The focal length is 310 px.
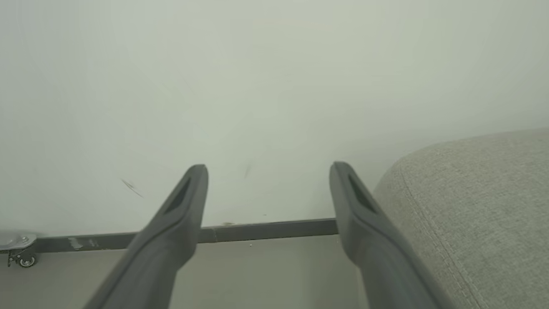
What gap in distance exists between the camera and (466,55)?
1.693 feet

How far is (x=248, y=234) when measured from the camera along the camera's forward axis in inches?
28.14

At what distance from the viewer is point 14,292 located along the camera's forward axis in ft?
2.09

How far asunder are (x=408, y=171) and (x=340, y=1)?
11.50 inches

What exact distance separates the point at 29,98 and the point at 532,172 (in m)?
0.76

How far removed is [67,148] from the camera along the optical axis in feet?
2.03

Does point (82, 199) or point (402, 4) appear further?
point (82, 199)

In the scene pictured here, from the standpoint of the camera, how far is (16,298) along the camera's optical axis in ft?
2.03

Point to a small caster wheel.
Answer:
(22,259)

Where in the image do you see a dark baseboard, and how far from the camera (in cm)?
[265,229], 70.9 cm

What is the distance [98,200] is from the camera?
68.1cm

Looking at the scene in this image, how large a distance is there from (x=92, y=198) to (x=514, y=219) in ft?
2.45

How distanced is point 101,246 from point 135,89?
1.426ft

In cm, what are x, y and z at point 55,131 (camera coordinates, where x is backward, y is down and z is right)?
(-60.1, -4.8, -44.2)

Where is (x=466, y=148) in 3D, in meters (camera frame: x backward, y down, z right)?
(-0.321, -0.006, 0.191)

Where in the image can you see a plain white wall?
(253, 32)

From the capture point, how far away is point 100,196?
676 mm

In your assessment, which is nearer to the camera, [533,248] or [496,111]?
[533,248]

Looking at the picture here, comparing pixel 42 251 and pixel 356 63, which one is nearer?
pixel 356 63

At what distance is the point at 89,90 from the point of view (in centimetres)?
56.1
